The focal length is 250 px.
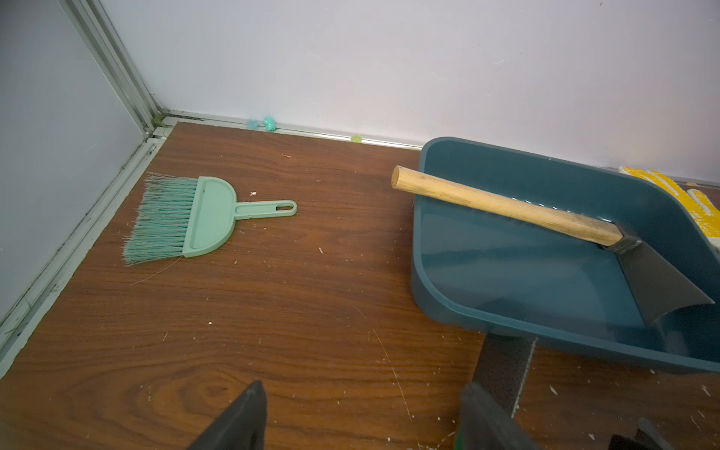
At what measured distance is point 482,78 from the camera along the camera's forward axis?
0.38m

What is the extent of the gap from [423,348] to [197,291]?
25.3 cm

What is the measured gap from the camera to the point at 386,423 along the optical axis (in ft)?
0.76

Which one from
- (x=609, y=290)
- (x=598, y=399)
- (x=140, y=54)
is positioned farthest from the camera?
(x=140, y=54)

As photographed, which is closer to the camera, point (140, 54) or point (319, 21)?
point (319, 21)

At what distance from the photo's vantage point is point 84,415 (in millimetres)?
211

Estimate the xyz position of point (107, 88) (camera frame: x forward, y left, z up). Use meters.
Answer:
(0.361, 0.360, 0.209)

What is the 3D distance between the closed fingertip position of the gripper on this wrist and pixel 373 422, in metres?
0.17

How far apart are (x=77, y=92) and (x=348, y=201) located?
1.210ft

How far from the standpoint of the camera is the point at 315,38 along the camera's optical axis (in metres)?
0.36

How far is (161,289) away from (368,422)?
9.86 inches

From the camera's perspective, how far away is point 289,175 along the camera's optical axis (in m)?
0.39

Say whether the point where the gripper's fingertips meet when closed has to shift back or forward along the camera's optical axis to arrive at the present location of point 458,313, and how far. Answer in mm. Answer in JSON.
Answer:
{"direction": "forward", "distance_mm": 116}

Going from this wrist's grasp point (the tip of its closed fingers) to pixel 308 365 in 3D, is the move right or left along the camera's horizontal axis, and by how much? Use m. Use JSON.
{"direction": "left", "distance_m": 0.051}

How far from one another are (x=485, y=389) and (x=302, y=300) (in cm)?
19.4

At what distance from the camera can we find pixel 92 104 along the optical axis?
342 mm

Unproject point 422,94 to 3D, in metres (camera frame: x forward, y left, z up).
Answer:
(0.407, -0.100, 0.226)

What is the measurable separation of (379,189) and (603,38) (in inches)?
13.67

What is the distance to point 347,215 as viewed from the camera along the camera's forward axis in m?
0.36

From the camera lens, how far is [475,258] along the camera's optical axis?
0.34m

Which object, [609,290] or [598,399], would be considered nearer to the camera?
[598,399]

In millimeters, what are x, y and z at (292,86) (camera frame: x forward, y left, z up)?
(408, 110, 239)

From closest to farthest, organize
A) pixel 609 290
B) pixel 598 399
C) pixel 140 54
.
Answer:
pixel 598 399
pixel 609 290
pixel 140 54

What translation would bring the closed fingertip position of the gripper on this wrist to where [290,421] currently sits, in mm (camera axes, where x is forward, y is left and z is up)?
(130, 62, -96)

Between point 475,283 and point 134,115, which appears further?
point 134,115

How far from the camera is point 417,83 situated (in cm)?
39.4

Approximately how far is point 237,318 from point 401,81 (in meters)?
0.39
